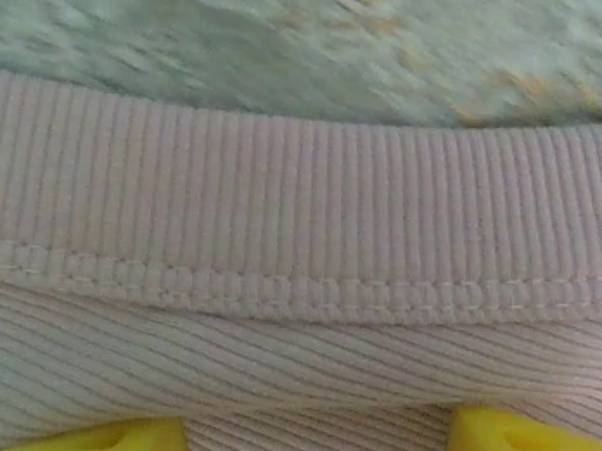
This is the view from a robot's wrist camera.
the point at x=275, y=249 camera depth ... 8 cm
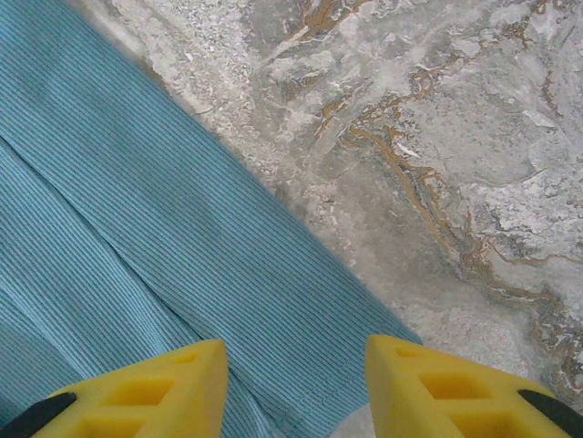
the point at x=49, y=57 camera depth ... 13 cm
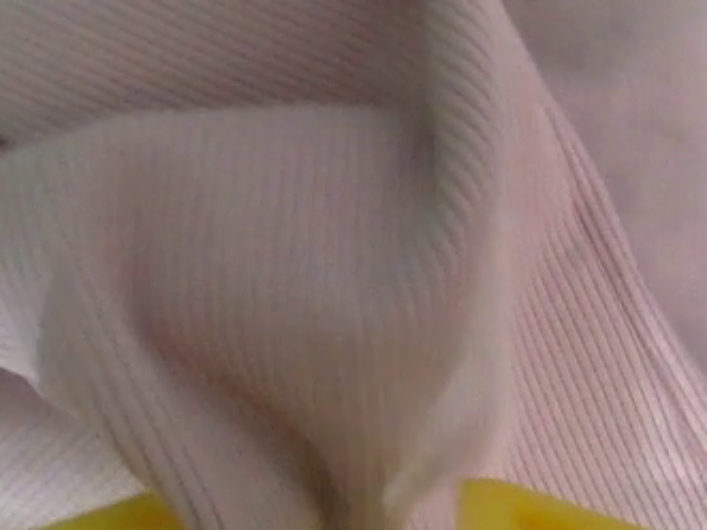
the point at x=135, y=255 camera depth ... 9 cm
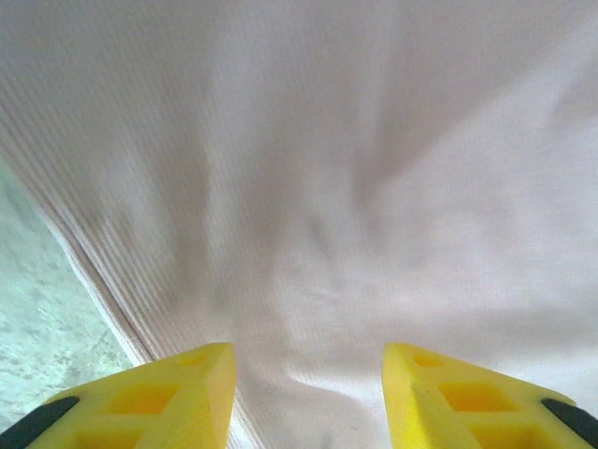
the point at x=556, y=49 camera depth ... 10 cm
